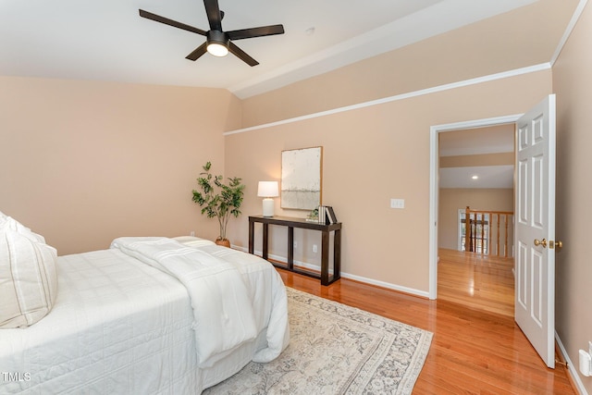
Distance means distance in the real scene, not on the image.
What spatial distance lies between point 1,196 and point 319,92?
458 cm

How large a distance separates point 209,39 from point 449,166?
6211 millimetres

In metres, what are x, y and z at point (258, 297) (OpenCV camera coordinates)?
(-0.26, 0.69, 1.81)

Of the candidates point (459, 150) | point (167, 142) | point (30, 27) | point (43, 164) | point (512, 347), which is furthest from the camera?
point (459, 150)

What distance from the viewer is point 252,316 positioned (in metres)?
1.62

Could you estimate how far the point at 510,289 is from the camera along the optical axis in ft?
10.8

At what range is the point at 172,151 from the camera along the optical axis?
472 centimetres

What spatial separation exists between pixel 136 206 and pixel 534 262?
16.8 feet

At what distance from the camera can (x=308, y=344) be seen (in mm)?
2076

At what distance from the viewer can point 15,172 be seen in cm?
344

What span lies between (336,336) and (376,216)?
5.50ft

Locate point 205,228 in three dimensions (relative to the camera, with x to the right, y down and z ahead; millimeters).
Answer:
(-1799, 609, 5207)

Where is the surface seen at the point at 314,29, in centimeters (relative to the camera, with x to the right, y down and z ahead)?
(23, -203, 315)

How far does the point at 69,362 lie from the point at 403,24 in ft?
13.0

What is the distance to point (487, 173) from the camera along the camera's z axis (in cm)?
616

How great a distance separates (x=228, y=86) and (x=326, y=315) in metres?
4.49

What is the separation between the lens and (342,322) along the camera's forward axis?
244cm

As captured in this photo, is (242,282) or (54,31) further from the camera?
(54,31)

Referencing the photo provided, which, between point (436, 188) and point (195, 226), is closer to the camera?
point (436, 188)

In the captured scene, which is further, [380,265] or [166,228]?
[166,228]

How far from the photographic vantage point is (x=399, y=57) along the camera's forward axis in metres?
3.36

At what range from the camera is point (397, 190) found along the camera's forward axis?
10.6ft

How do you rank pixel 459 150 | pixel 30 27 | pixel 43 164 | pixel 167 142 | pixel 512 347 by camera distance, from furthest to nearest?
pixel 459 150 → pixel 167 142 → pixel 43 164 → pixel 30 27 → pixel 512 347
